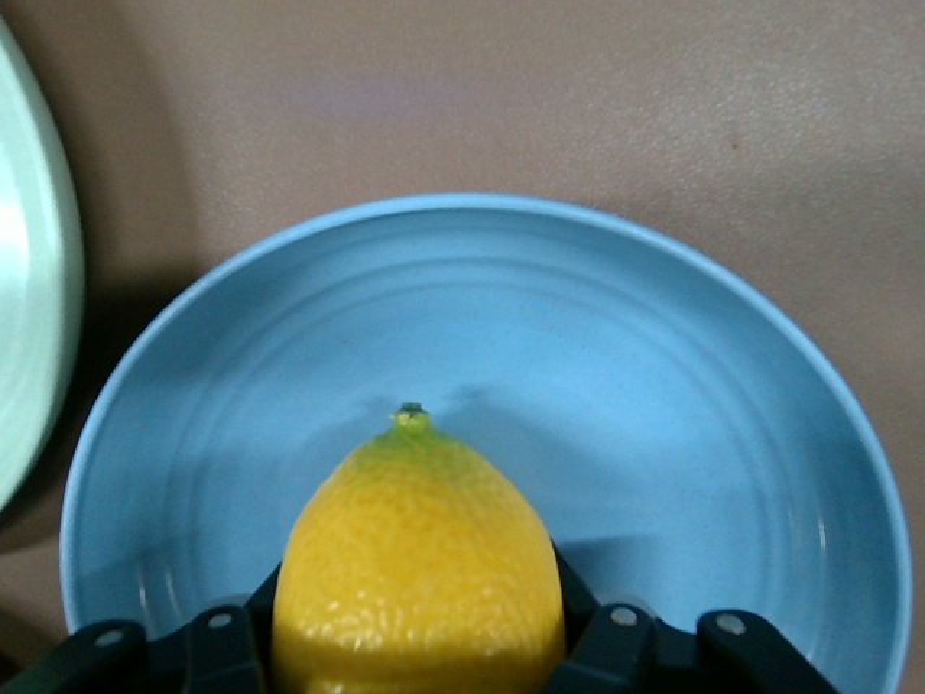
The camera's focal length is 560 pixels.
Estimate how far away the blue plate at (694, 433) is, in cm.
12.4
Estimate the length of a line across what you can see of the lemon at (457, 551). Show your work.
Real size ≈ 5.3 cm
Edge pixels: (285, 551), (552, 551)
Size in the image = 552 - 285 = 267 px
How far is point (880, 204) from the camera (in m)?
0.129
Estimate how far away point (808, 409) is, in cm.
12.4
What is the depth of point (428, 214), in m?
0.122
